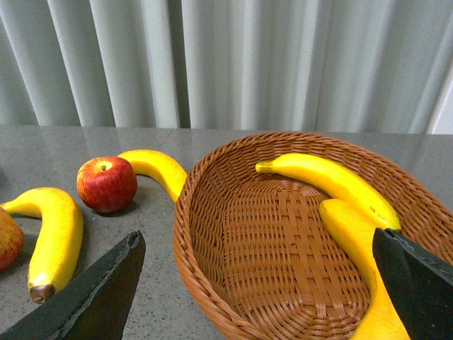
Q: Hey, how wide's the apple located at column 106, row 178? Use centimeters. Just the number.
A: 7.0
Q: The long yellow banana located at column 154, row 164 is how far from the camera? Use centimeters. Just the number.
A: 41.2
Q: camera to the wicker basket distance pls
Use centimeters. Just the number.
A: 27.4
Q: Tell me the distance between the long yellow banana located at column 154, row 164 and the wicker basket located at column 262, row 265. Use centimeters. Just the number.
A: 22.2
